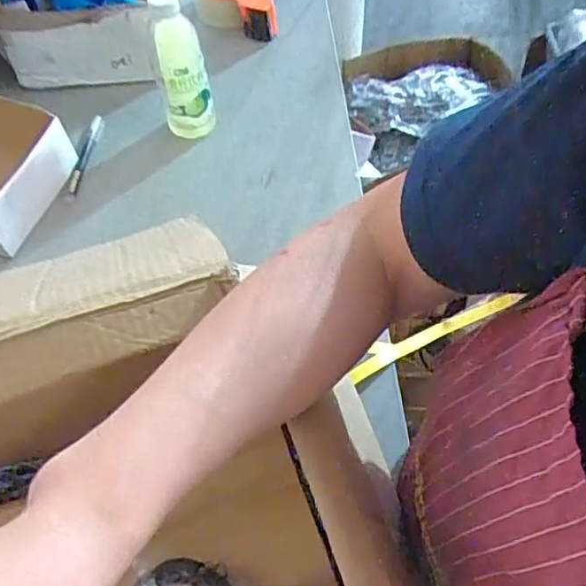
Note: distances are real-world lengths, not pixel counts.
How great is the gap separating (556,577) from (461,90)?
4.150 feet

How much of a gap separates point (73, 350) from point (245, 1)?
644mm

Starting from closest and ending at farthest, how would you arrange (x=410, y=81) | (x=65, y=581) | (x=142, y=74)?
(x=65, y=581) < (x=142, y=74) < (x=410, y=81)

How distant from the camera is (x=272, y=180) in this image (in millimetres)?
752

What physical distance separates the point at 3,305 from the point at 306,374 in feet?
0.766

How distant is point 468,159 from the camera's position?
31.8 cm

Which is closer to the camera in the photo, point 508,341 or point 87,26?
point 508,341

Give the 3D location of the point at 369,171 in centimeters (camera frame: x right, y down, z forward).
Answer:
(15.0, -23.2, 118.7)

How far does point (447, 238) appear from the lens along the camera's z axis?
0.333 m

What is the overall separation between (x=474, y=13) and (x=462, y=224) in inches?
95.57

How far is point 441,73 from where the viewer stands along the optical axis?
1.380 m

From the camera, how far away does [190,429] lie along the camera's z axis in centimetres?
26.5

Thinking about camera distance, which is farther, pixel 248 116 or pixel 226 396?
pixel 248 116

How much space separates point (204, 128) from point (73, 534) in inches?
25.06

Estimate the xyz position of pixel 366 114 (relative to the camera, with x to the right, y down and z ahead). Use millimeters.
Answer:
(164, -391, 1372)

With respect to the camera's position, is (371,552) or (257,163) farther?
(257,163)

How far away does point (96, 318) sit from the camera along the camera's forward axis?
41.1 cm

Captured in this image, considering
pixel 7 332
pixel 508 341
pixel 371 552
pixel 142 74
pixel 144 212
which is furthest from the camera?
pixel 142 74

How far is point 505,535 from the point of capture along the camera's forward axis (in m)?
0.245

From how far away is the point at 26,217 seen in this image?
2.288 feet

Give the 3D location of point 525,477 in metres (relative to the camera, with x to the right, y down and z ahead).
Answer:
(0.095, 0.076, 0.237)

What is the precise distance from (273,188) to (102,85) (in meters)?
0.308

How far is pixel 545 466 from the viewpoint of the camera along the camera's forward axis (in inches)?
8.92
